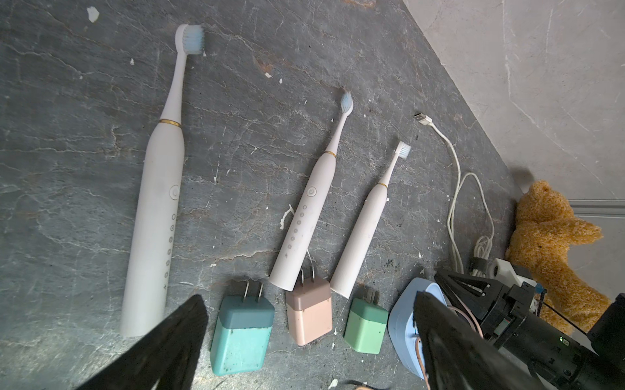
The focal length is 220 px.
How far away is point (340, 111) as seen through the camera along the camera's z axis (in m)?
0.273

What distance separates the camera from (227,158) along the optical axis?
0.652ft

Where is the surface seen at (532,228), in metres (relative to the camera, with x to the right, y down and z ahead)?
(0.512, 0.092, 0.507)

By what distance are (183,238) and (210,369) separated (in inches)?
4.24

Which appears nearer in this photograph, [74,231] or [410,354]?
[74,231]

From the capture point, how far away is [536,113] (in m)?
0.447

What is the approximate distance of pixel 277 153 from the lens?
0.225 meters

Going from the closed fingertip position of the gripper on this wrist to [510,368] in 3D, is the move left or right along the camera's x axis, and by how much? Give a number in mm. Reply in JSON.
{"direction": "right", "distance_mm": 53}

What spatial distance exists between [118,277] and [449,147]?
49.1 cm

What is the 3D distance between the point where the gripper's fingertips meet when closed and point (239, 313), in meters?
0.107

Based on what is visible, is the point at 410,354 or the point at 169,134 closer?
the point at 169,134

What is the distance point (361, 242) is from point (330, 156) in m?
0.099

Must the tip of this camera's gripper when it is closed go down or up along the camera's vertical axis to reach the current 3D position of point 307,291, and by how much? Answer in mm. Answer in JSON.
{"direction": "down", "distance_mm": 42}

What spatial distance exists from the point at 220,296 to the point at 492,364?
0.188 metres

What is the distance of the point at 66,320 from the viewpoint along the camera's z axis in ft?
0.459

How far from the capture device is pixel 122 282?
15.5 cm

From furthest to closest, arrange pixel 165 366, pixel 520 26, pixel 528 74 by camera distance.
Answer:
pixel 528 74 > pixel 520 26 > pixel 165 366

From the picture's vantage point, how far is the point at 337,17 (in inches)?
11.03

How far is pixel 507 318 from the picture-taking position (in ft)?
0.872

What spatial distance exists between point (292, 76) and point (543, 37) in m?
0.414

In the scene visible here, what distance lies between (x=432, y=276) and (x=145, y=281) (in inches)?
15.11

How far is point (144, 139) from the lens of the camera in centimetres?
16.7

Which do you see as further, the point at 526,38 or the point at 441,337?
the point at 526,38

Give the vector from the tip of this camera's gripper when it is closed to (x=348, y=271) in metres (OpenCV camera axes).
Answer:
(0.040, 0.036, 0.144)

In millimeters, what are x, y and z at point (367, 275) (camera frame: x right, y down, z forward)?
(72, 108, 282)

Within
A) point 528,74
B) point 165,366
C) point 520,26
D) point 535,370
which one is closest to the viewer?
point 165,366

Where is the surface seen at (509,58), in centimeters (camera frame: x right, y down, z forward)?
(34.9, -21.2, 38.3)
